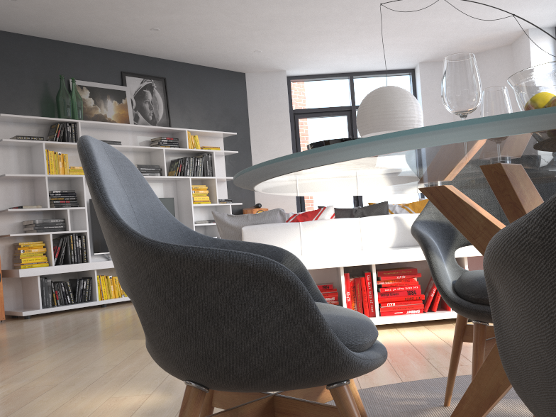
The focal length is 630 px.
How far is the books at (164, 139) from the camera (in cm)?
782.2
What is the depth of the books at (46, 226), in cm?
666.7
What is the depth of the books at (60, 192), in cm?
678.8
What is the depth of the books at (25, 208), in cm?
650.3
